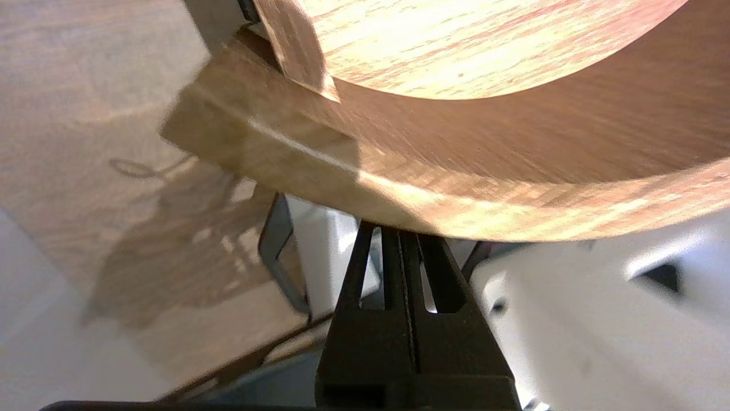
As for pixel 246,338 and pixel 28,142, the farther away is pixel 246,338.
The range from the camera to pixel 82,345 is 0.753 metres.
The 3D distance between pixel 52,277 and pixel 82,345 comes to 0.154 metres.
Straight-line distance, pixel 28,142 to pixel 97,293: 0.336 metres.
